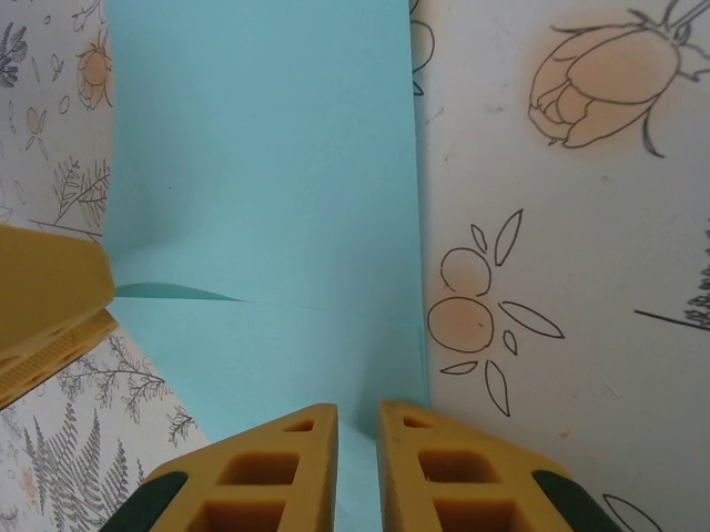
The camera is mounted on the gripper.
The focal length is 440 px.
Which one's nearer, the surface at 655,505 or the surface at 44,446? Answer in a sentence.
The nearer one is the surface at 655,505.
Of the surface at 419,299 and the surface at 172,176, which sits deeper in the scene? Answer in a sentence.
The more distant is the surface at 172,176.
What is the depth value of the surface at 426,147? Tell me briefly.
Roughly 3.1 inches from the viewpoint.
